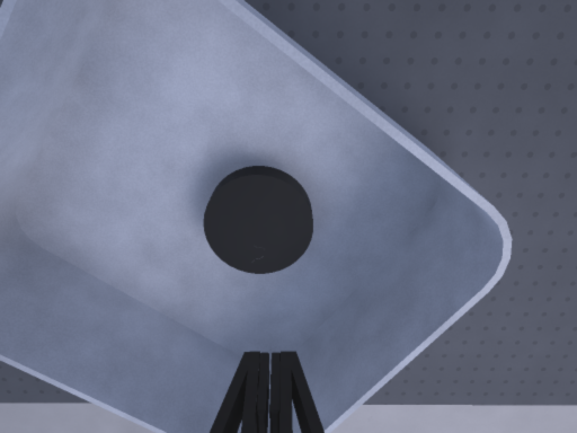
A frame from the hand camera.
From the end effector fingertips to the cap it is 9.7 cm.
Centering the tool tip on the bin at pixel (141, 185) calls for a sideways translation of 6.6 cm left.
The axial distance from the jaws to the spot at pixel (522, 356) is 11.2 cm.
Between the spot at pixel (503, 237) and the spot at pixel (227, 176), my fingertips are closest to the spot at pixel (503, 237).
For alignment with the spot at pixel (522, 356), the direction of travel is right.
Looking through the wrist camera, the vertical separation between the gripper's forward line and the bin is 0.9 cm up.
The approach-axis offset between the TCP and the bin is 11.1 cm.
